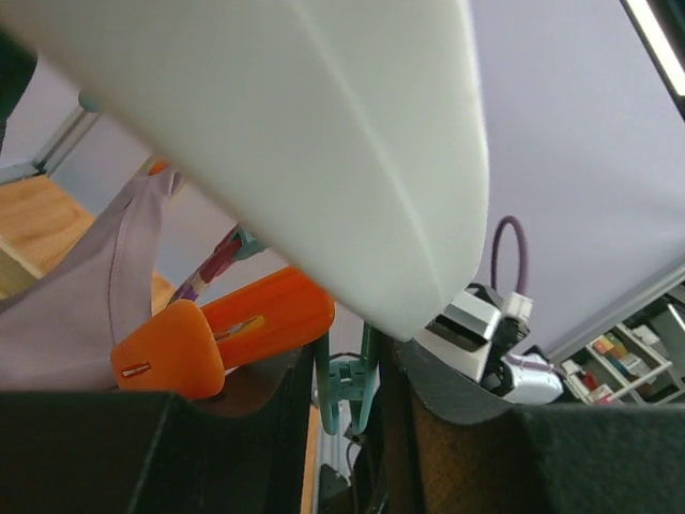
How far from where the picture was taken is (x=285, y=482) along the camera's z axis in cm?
6.7

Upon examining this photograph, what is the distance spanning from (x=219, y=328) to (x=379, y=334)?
1.79 inches

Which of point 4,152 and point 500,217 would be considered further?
point 500,217

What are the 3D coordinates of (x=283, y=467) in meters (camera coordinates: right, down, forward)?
(-0.010, 0.032, 0.063)

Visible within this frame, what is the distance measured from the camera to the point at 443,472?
0.170ft

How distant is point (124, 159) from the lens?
77.6 centimetres

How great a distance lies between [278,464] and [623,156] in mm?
936

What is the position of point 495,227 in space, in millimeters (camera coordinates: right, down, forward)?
(290, -65, 833)

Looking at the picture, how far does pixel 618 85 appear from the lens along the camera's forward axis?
744mm

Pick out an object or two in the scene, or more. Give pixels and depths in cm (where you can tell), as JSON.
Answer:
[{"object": "teal clip", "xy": [344, 387], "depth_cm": 12.4}, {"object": "orange clip", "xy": [213, 337], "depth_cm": 8.7}, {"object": "hanger", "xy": [320, 129]}]

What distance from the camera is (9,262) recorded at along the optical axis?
1.785ft

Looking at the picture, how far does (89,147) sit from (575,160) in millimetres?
913

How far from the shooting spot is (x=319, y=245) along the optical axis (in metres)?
0.066

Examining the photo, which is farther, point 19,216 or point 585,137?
point 585,137

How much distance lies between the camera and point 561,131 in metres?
0.770

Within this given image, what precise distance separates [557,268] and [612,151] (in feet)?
0.819

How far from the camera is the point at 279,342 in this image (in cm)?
9.4

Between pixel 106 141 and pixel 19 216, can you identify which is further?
pixel 106 141
